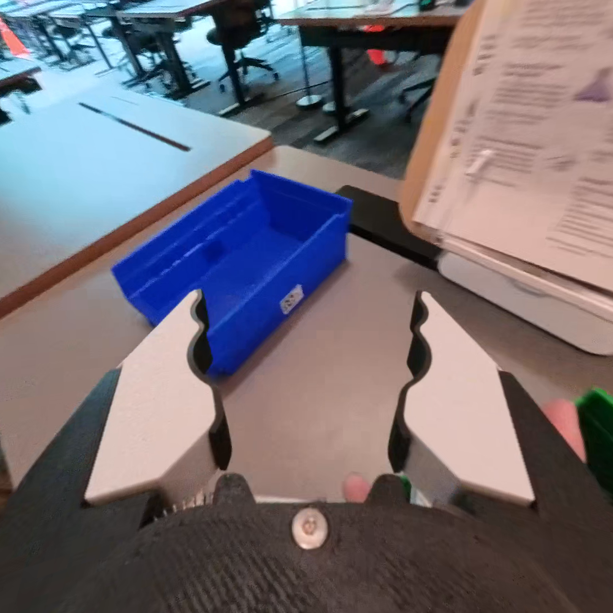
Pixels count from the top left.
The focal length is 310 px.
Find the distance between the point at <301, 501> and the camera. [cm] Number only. 30.4
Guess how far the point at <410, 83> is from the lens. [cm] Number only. 275.7
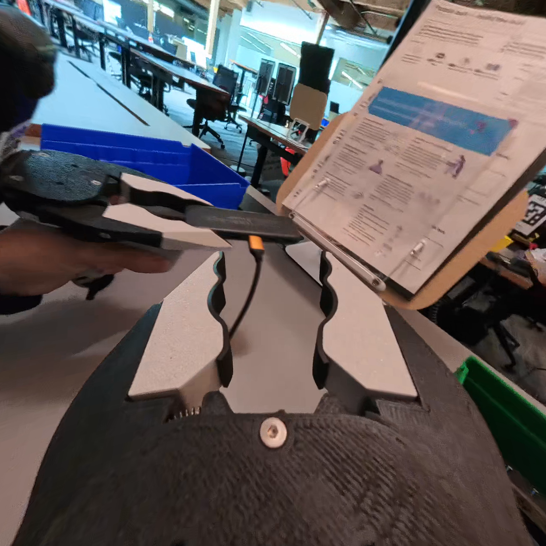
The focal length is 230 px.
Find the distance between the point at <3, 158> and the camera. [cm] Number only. 15.1
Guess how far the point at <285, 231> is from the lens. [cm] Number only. 24.3
